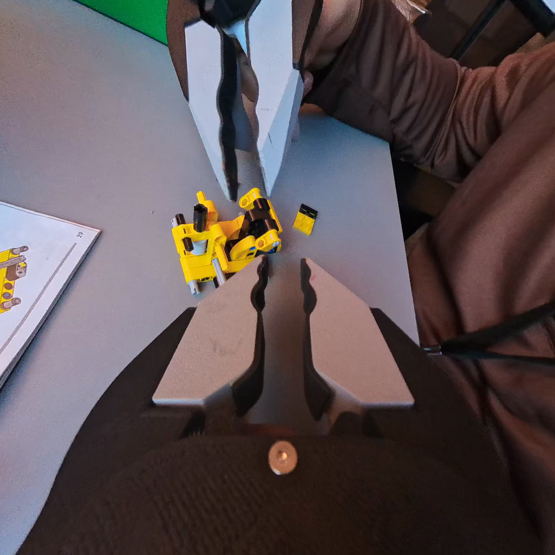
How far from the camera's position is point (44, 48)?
0.206 metres

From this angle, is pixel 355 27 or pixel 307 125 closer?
pixel 355 27

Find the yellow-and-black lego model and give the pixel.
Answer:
[226, 239]

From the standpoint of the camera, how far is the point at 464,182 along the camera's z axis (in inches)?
10.82

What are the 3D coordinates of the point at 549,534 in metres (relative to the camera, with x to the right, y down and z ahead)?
(0.169, 0.161, 0.147)

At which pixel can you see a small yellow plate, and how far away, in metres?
(305, 219), 0.215 metres

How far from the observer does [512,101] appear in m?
0.260

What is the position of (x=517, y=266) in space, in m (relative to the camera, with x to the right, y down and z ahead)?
(0.196, -0.009, 0.199)

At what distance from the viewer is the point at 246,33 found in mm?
141

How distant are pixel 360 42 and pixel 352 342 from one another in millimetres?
277

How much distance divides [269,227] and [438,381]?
0.116 metres

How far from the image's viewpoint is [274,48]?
13.6 centimetres

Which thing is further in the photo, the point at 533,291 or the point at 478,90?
the point at 478,90

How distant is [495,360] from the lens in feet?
0.625

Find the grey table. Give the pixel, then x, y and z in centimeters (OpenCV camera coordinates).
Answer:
(84, 113), at (-14.2, -12.0, 19.2)

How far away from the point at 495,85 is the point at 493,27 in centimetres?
68.2

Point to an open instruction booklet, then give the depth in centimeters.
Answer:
[29, 262], 13.8 centimeters

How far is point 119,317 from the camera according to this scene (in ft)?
0.466

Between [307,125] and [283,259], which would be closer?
[283,259]

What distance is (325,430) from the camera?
0.150 meters

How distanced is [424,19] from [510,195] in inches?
41.32
